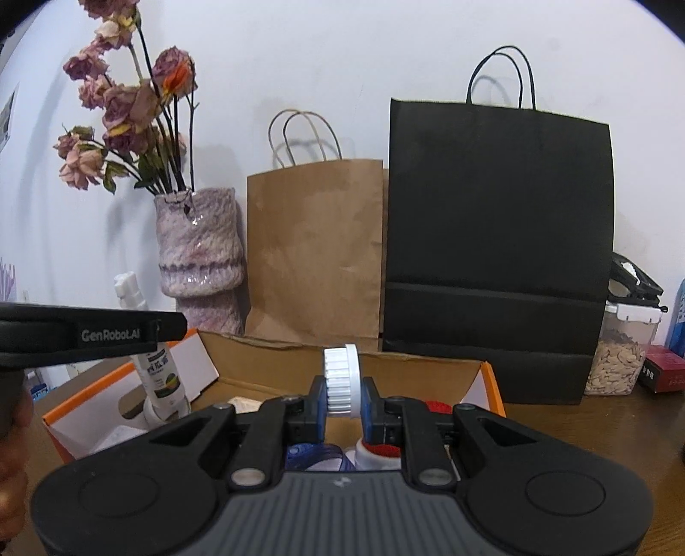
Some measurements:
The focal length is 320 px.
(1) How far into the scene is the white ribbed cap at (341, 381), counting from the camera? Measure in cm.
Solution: 12.8
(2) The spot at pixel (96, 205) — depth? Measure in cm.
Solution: 57.9
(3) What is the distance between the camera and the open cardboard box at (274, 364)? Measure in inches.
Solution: 13.1
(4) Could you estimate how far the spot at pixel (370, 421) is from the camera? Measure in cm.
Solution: 9.2
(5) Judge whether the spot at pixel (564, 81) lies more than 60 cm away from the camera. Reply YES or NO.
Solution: NO
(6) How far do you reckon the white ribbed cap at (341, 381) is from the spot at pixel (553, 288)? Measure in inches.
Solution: 10.5
